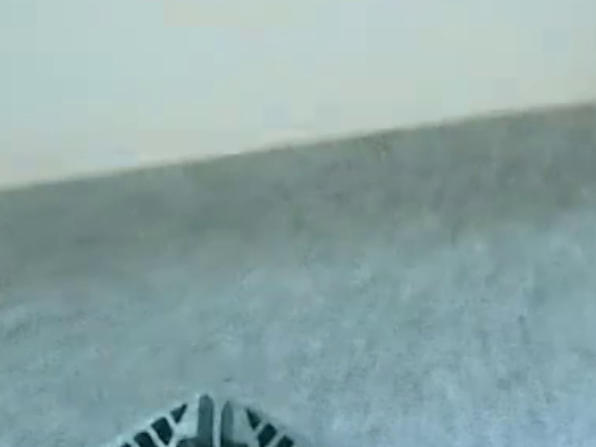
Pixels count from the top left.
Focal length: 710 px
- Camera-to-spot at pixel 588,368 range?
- 11.5 inches
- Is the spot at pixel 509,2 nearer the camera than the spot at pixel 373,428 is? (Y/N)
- N
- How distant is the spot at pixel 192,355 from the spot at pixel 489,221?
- 6.5 inches
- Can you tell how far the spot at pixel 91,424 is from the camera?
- 11.7 inches
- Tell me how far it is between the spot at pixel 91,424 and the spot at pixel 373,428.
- 4.7 inches
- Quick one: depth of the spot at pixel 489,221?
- 14.7 inches
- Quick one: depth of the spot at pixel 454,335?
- 12.4 inches
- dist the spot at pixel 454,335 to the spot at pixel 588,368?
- 2.1 inches
